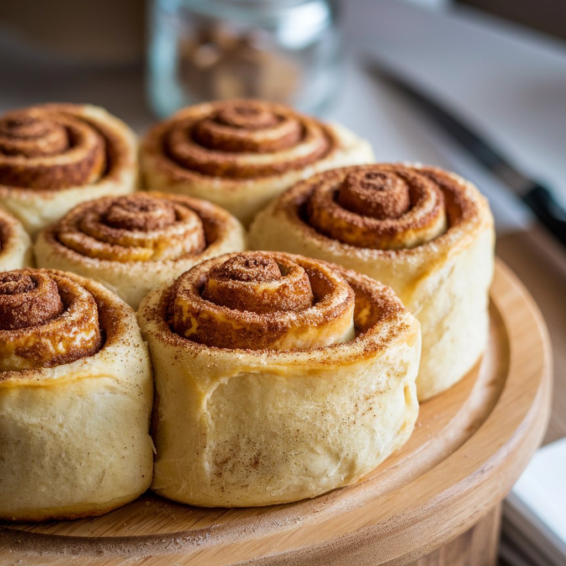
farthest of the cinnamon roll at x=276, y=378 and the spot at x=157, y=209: the spot at x=157, y=209
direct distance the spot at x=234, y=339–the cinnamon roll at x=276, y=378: 1.9 centimetres
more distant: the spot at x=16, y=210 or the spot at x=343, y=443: the spot at x=16, y=210
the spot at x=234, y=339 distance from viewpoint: 36.1 centimetres
